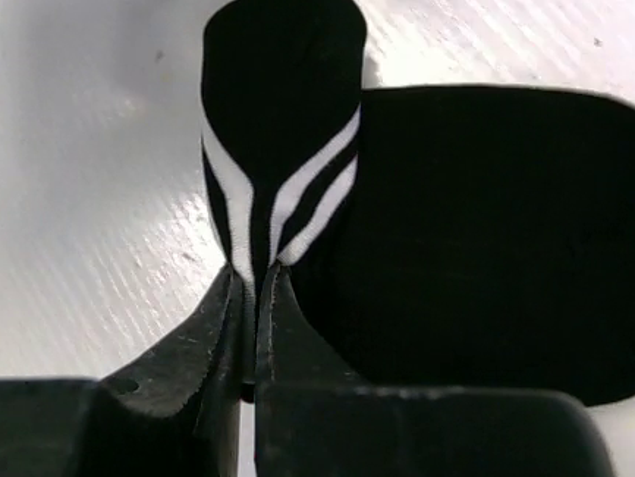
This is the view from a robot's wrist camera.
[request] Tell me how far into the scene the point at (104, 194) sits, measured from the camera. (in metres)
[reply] Its depth is about 0.167 m.
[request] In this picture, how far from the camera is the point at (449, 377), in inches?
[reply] About 5.8 in.
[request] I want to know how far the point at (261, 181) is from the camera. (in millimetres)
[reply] The depth is 129 mm.
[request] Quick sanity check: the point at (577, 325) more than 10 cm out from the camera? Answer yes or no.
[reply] Yes.
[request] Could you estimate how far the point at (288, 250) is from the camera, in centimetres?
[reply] Its depth is about 13.5 cm.
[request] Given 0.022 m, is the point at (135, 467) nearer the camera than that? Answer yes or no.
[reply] No.
